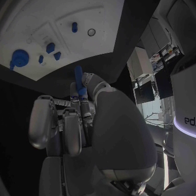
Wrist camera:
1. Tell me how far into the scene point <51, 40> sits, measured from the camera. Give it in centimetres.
13.9 cm
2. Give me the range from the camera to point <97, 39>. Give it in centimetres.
19.6 cm
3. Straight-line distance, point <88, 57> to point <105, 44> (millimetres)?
84 mm
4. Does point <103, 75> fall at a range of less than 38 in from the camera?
Yes
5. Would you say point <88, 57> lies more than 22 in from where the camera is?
No
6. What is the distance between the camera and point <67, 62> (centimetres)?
25.4 cm
